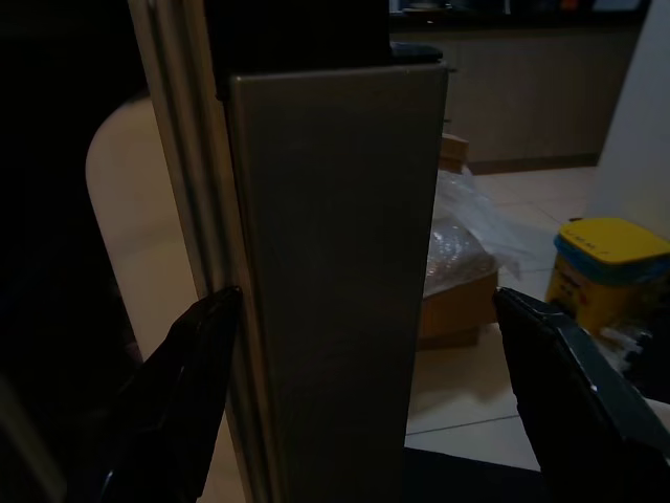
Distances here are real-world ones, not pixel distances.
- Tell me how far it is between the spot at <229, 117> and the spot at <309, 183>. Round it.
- ~2 cm
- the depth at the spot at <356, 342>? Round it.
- ~13 cm
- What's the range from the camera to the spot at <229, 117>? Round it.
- ~9 cm
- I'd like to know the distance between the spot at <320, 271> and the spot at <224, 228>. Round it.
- ~3 cm
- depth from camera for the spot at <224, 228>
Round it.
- ~11 cm
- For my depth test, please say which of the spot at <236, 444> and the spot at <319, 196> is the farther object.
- The spot at <236, 444>
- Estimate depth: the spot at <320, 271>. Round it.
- ~11 cm
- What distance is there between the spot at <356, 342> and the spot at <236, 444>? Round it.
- ~6 cm
